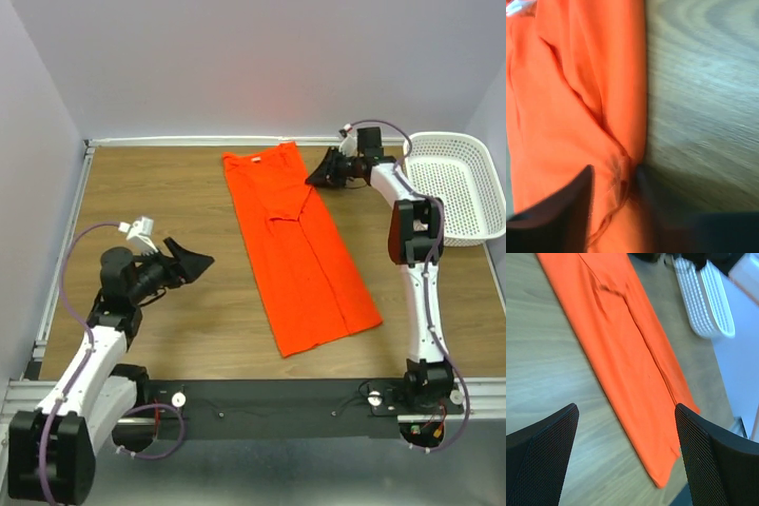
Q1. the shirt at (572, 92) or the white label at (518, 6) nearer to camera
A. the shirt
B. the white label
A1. A. the shirt

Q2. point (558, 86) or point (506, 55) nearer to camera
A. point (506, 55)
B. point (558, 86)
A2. B. point (558, 86)

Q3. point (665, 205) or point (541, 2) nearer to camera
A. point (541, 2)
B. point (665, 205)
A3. B. point (665, 205)

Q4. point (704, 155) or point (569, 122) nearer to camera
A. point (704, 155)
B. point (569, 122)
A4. A. point (704, 155)

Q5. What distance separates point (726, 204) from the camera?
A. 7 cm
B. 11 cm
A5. B. 11 cm

